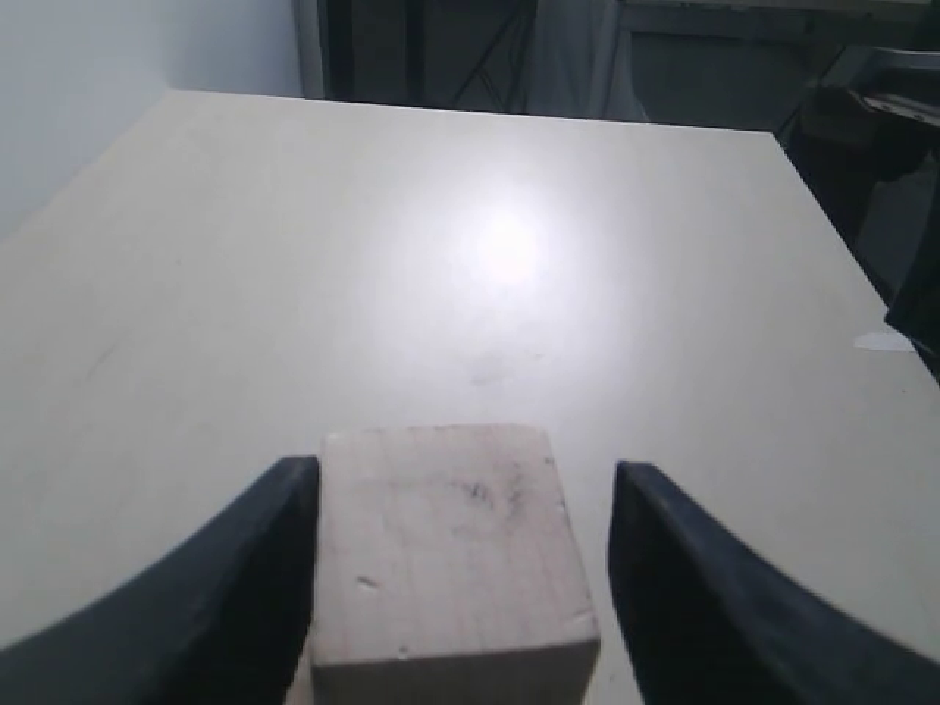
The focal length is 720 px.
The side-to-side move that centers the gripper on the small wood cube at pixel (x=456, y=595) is 0.3 centimeters to the left.
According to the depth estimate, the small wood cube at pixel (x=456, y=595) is 10.0 centimeters from the camera.
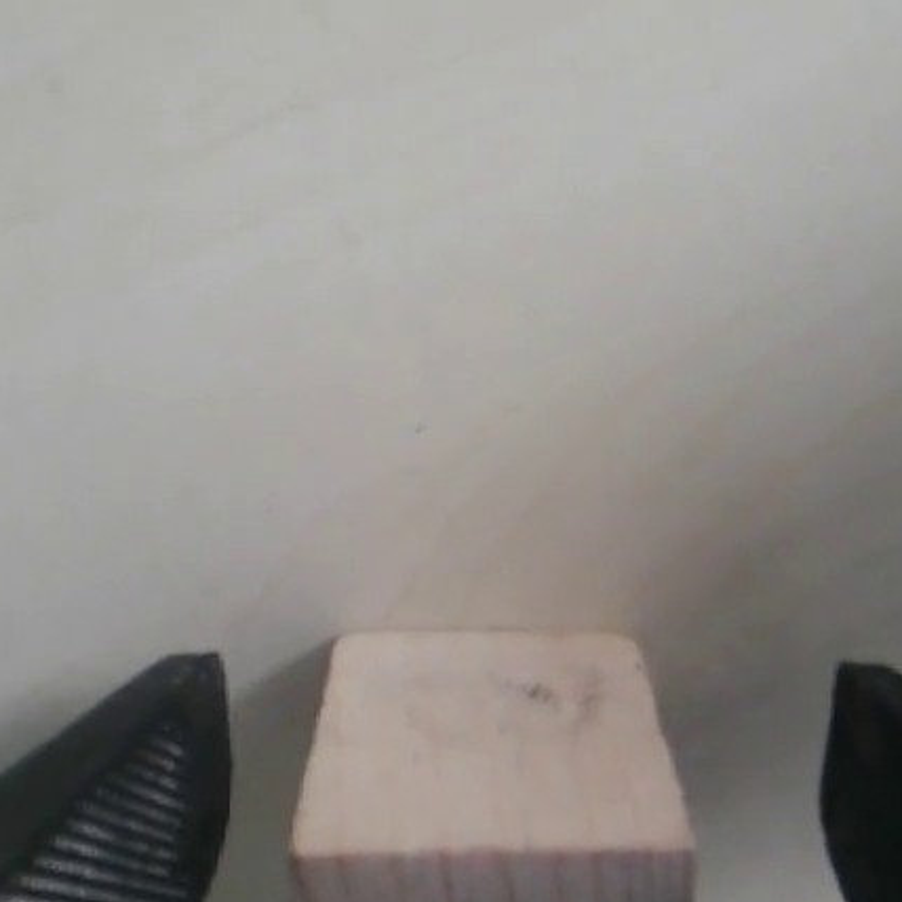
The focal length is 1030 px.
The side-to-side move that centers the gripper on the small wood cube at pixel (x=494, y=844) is 0.5 centimeters to the left.
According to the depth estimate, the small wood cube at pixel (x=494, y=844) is 9.9 centimeters from the camera.
